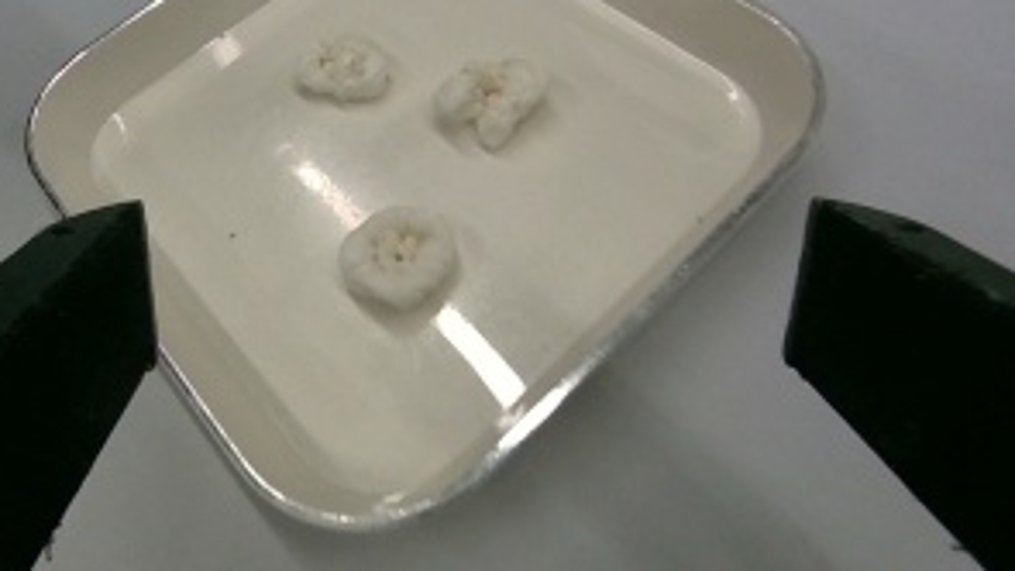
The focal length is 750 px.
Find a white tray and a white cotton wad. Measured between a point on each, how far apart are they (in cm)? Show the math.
White tray: at (362, 407), depth ≈ 15.2 cm
White cotton wad: at (400, 256), depth ≈ 16.3 cm
Offset across the image ≈ 3.1 cm
Depth offset = 16.3 - 15.2 = 1.1 cm
Distance = √(offset across the image² + depth offset²) = √(3.1² + 1.1²) = 3.3 cm
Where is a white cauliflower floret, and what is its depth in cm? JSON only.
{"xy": [345, 67], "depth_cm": 19.4}
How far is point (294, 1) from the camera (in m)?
0.222
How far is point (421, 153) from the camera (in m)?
0.184
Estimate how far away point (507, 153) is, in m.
0.180
